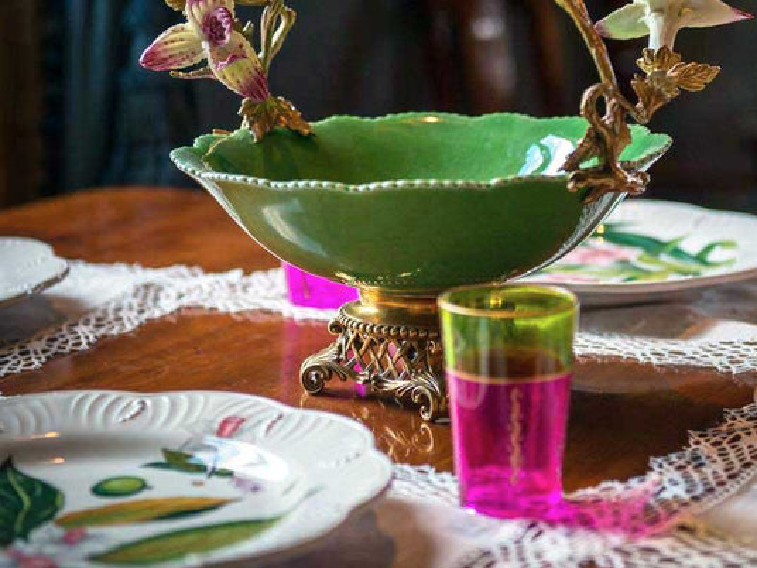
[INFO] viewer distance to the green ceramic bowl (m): 1.27
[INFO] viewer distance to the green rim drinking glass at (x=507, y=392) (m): 1.14
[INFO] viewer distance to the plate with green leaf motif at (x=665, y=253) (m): 1.68
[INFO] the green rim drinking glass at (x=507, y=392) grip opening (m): 0.07
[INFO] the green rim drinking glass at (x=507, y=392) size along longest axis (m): 0.13
